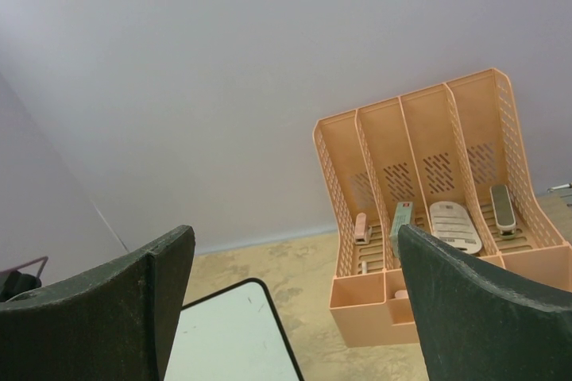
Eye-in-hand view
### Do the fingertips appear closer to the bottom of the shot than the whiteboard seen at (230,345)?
no

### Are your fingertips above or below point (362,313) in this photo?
above

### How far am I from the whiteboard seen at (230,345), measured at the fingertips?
33.6cm

